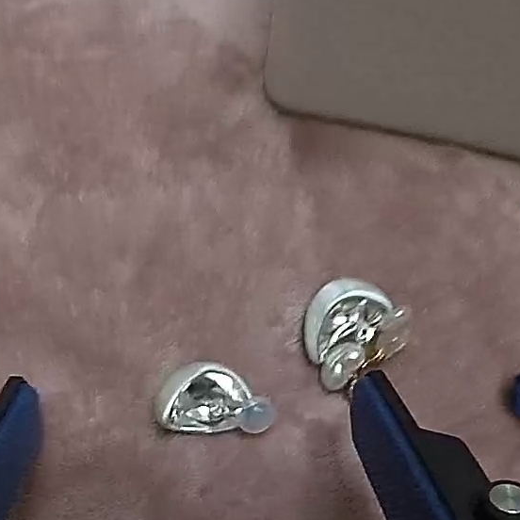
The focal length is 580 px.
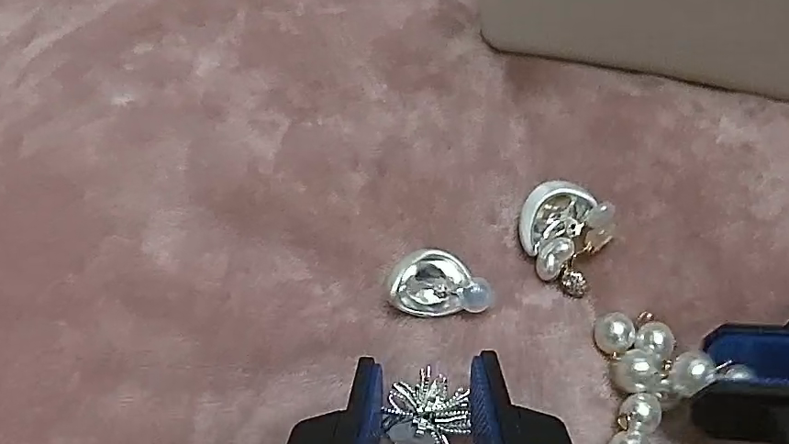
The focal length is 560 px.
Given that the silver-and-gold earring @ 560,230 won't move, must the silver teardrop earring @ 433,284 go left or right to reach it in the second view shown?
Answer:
right
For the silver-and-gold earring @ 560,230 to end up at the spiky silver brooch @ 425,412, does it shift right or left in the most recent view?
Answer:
left
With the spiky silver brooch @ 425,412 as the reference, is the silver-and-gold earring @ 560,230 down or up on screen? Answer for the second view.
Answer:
up
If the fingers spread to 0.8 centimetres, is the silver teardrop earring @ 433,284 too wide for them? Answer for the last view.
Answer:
yes
